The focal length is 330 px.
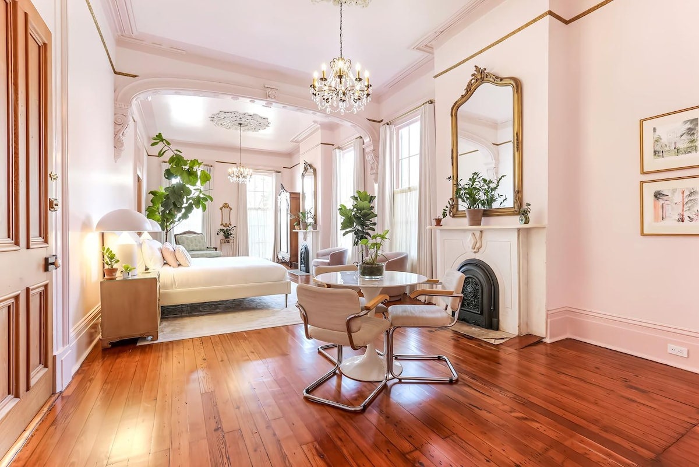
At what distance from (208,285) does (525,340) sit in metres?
3.83

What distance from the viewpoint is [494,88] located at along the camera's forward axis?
3783 mm

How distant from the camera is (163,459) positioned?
1646mm

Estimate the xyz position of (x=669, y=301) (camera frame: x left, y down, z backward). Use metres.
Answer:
(-2.72, 0.57, -2.80)

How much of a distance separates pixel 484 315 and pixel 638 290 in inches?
54.7

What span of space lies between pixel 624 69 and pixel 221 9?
416 cm

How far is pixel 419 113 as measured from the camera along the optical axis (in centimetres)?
534

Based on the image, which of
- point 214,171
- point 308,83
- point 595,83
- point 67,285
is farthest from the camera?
point 214,171

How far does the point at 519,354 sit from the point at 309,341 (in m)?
2.03

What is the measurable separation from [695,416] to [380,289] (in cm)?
208

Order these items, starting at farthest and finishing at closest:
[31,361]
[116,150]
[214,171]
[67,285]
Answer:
[214,171]
[116,150]
[67,285]
[31,361]

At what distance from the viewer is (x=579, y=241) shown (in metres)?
3.40

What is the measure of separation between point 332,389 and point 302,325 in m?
1.67

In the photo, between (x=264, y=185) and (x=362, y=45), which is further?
(x=264, y=185)

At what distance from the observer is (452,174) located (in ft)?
14.1

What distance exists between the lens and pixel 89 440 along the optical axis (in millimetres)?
1799

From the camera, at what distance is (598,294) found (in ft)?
10.7

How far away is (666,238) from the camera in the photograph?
2.81 meters

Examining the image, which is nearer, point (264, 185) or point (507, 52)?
point (507, 52)

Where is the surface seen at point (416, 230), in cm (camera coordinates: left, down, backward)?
(-109, -5, -542)

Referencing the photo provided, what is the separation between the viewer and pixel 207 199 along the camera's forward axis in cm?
677

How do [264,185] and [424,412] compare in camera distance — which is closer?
[424,412]

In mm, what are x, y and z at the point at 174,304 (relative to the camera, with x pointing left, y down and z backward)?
(2216, 892, -4184)
